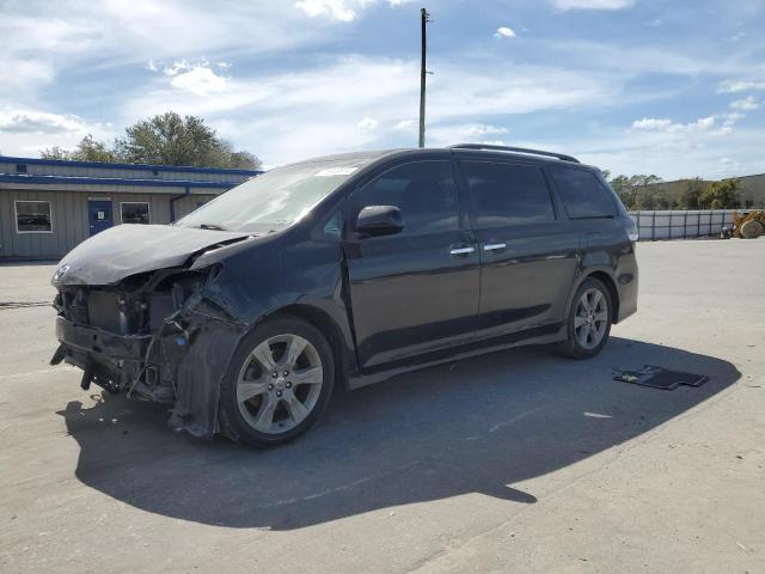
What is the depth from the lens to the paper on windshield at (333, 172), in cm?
469.1
